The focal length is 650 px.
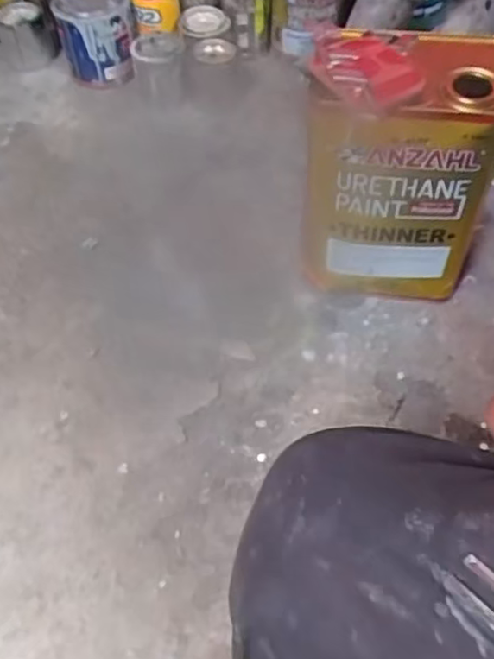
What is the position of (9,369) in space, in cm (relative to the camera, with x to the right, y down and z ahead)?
(-24.5, 4.1, 66.4)

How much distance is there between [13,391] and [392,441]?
1.567ft

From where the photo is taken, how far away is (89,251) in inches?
29.89

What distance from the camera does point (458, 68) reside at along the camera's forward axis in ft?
1.757

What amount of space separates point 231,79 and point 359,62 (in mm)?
416

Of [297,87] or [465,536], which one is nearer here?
[465,536]

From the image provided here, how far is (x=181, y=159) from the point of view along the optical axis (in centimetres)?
88.3

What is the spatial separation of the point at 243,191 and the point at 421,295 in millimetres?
296

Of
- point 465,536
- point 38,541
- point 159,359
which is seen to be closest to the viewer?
point 465,536

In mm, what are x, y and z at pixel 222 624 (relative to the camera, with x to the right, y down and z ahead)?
(-20, 236, 520)

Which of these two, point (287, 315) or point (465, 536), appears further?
point (287, 315)

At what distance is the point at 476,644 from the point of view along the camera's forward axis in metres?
0.218

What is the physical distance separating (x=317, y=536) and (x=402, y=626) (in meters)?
0.042

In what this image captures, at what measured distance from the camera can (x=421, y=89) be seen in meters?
0.514

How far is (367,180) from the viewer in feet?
1.868

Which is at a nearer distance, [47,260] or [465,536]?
[465,536]

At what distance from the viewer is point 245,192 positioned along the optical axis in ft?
2.830

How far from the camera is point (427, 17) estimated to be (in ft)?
3.159

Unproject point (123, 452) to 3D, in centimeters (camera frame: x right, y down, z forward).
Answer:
(-11.7, 11.6, 61.3)

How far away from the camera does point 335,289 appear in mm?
712

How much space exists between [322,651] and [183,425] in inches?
16.05

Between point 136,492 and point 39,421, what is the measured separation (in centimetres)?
12.7

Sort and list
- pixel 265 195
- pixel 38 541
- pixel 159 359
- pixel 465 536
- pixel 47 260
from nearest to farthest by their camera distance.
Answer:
pixel 465 536
pixel 38 541
pixel 159 359
pixel 47 260
pixel 265 195
